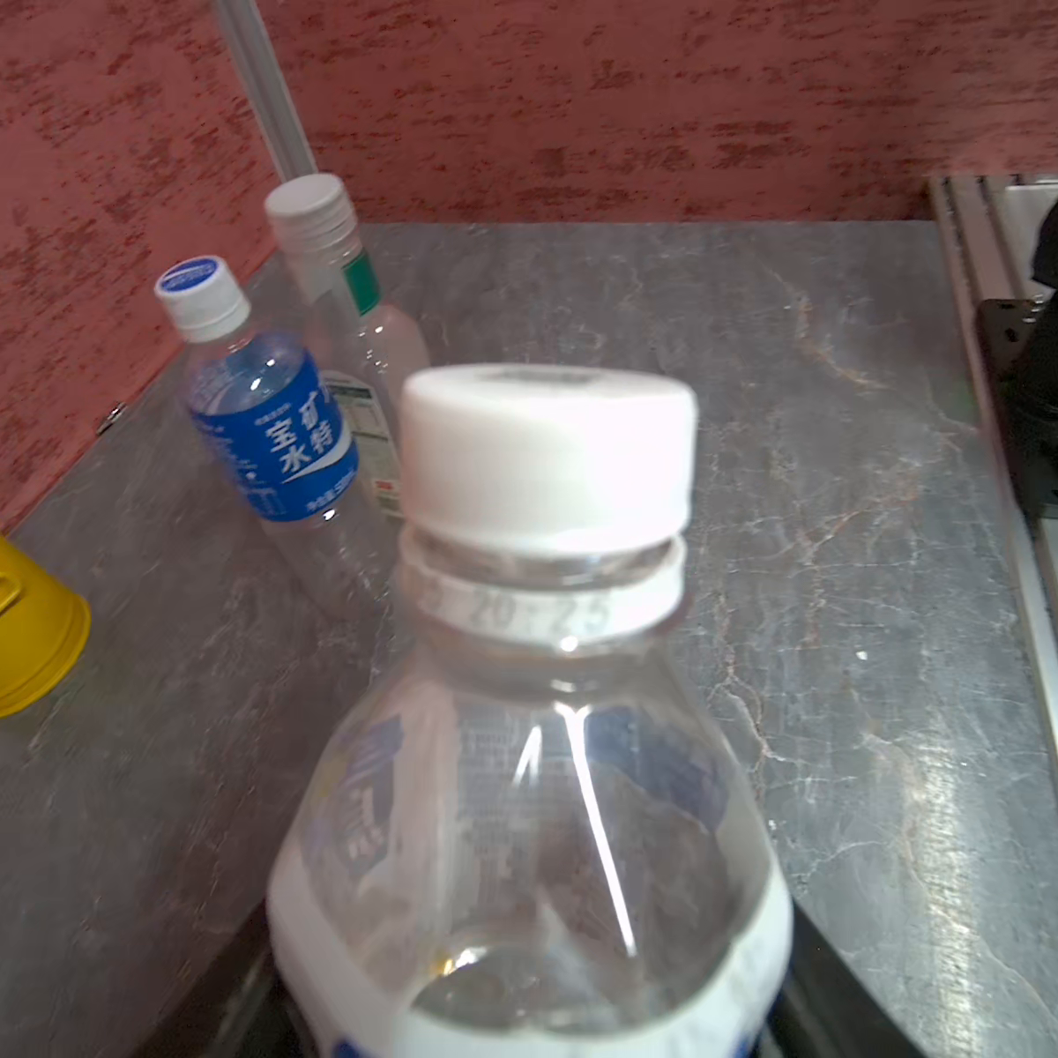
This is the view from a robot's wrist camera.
Query: If one arm comes in from the left edge of the photo and another from the right, which arm is farther from the blue-and-white cap at pixel (201, 293), left or right?
Result: Right.
Query: In normalised coordinates running from -1 at the right edge to +1 at the left edge, is the blue-and-white cap at pixel (201, 293)'s horizontal coordinate positive or negative?
Result: Positive.
Query: For someone looking through this camera's viewfinder, is the blue-labelled bottle at pixel (270, 420) on their right or left?
Result: Left.
